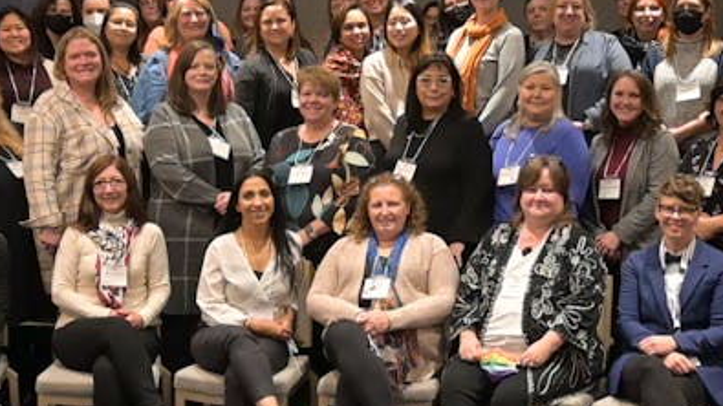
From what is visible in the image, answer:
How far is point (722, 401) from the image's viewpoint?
3730mm

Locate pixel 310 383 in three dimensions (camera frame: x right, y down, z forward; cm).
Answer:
(-20, 70, 457)

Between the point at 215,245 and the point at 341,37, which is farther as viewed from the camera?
the point at 341,37

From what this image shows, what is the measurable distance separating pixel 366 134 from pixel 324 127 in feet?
0.84

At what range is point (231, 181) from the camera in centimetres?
464

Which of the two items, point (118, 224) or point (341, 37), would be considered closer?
point (118, 224)

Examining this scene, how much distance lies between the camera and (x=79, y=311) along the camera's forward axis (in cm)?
424

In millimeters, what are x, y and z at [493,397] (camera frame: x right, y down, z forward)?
(435, 642, 3878)

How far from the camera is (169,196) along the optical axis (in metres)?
4.59

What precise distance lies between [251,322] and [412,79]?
1.11 meters

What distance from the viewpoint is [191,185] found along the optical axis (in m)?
4.53

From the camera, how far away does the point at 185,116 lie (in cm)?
461

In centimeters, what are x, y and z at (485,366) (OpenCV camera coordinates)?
(42, 55, 394)

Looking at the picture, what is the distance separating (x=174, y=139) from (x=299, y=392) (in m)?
1.16

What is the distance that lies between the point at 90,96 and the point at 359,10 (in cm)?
126

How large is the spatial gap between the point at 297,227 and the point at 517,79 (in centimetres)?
110

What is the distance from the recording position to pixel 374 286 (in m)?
4.13

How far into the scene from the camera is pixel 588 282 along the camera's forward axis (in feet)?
13.0

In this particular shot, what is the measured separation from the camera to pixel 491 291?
13.3 ft

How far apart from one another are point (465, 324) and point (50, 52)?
2.38 m
